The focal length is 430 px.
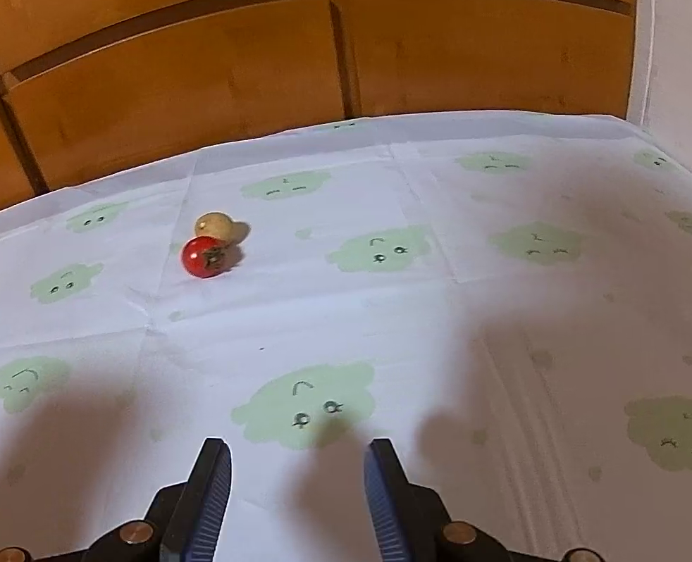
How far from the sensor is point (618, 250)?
26.6 cm

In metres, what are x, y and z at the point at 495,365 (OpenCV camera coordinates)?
(0.074, 0.040, 0.201)

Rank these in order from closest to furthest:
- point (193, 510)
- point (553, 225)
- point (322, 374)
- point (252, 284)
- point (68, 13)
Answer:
1. point (193, 510)
2. point (322, 374)
3. point (252, 284)
4. point (553, 225)
5. point (68, 13)

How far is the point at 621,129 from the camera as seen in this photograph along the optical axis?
440 mm

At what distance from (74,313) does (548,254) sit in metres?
0.321

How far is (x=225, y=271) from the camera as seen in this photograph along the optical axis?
0.898ft

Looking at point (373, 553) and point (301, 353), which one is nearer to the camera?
point (373, 553)

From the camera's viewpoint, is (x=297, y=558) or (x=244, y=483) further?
(x=244, y=483)

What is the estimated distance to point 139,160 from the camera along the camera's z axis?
0.447m

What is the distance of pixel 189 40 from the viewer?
0.376 m

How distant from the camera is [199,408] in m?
0.193

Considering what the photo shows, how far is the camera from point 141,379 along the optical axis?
0.685 ft

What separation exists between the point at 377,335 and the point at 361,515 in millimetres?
96

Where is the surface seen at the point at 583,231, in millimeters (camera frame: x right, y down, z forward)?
(174, -40, 283)

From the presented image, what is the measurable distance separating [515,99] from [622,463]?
1.434 ft

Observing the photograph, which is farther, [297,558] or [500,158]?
[500,158]

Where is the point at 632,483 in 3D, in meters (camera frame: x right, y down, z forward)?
(0.129, 0.081, 0.144)

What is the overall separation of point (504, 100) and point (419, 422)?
427 mm

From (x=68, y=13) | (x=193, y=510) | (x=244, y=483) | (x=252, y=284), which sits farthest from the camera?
(x=68, y=13)

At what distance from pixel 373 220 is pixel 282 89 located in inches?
8.70

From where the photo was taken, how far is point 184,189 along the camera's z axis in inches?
14.41

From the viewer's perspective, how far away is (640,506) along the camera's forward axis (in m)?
0.134

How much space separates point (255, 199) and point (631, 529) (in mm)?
329
